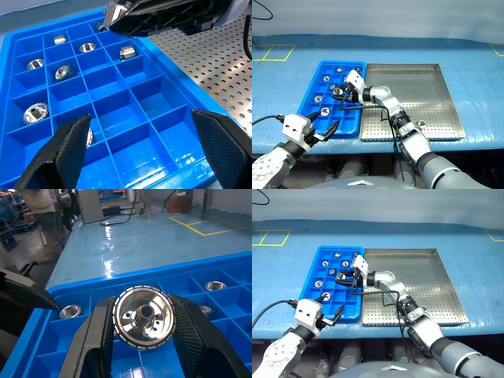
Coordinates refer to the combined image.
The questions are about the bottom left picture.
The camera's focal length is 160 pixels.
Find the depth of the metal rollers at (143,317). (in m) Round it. 0.08m
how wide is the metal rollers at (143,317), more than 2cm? yes
